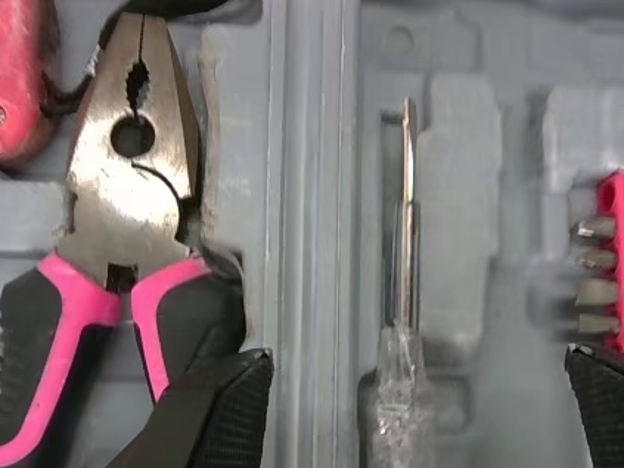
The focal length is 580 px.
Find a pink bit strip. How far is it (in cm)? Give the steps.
Location: (89, 306)
Edges: (33, 451), (84, 275)
Span in the image = √((84 − 33)² + (451 − 275)²) = 183 px
Physical span ≈ 3.5 cm
Distance from the camera = focal length × physical span / span in the image = 580 × 3.5 / 183 = 11.1 cm
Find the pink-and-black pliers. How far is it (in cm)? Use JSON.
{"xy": [134, 154], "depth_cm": 12.1}
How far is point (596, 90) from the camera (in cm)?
12.9
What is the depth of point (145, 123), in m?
0.121
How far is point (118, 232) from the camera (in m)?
0.116
